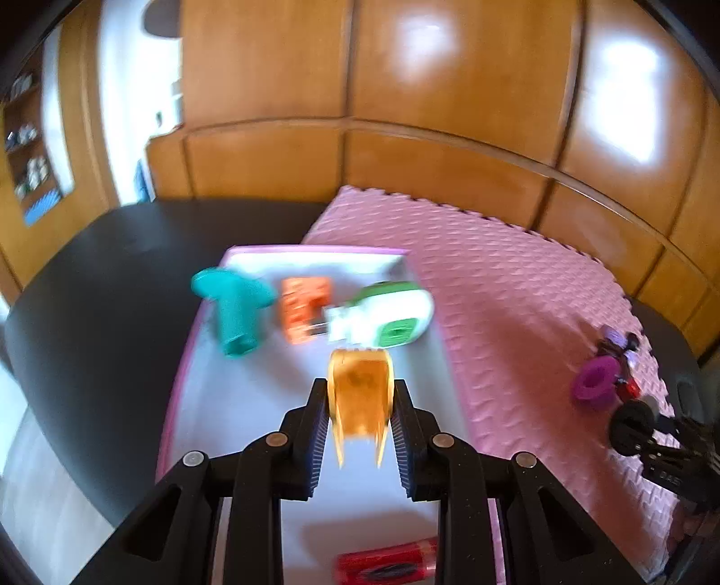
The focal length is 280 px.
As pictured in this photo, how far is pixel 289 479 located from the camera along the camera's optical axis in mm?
64

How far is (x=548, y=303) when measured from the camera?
303 millimetres

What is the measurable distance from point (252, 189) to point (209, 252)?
236 millimetres

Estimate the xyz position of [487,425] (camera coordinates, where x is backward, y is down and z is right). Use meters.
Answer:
(-0.189, 0.087, 0.101)

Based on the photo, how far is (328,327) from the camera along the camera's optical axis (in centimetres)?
20.7

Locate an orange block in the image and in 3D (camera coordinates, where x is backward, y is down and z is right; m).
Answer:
[304,306], at (-0.219, -0.006, -0.043)

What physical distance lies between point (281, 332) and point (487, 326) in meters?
0.201

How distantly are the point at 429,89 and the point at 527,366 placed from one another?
1.396 ft

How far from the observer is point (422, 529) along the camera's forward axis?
131 mm

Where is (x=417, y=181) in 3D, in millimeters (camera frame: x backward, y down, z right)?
(-449, -239, 106)

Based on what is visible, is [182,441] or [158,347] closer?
[182,441]

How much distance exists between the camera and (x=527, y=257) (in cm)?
37.5

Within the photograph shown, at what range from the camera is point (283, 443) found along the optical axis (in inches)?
2.90

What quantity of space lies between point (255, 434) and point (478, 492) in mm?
155

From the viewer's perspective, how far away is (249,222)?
43.1cm

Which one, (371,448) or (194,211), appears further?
(194,211)

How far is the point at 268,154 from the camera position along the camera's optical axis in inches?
18.17

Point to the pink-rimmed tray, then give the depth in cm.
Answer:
[252, 396], 18.5 cm

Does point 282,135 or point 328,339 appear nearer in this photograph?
point 328,339
